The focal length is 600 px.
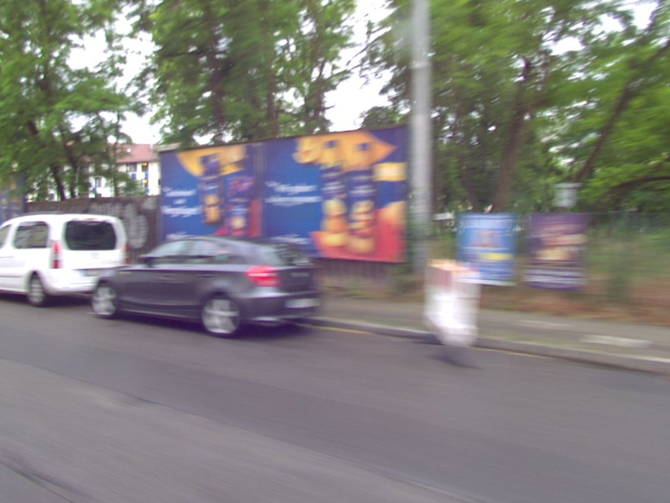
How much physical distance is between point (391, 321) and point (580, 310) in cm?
288

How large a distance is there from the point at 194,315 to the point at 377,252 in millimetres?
4529

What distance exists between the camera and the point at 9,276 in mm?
11375

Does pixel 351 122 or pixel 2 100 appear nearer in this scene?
pixel 2 100

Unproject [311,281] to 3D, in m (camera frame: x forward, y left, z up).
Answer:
(8.35, 0.34, -0.40)

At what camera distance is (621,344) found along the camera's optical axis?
8251mm

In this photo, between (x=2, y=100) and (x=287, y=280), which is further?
(x=2, y=100)

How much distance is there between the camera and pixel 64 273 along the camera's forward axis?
1065 centimetres

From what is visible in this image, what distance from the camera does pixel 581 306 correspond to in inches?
387

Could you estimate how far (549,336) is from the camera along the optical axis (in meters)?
9.68

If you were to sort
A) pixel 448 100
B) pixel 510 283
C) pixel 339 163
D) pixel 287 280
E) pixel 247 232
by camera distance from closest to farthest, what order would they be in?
pixel 287 280 → pixel 510 283 → pixel 339 163 → pixel 247 232 → pixel 448 100

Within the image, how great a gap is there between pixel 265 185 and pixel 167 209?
356 cm

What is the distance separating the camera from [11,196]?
56.0 feet

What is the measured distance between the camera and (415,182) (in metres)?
11.4

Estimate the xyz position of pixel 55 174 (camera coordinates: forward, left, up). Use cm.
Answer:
(2262, 1120, 297)

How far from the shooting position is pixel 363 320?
32.9ft

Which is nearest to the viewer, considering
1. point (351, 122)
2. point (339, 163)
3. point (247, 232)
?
point (339, 163)

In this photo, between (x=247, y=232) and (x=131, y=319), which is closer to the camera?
(x=131, y=319)

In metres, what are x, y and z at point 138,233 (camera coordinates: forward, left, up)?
(16.15, 5.50, 0.49)

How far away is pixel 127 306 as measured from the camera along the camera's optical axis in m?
9.10

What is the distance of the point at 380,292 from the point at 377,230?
3.81 ft

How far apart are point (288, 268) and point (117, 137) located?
11.2m

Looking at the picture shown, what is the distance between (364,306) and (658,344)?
16.3 ft
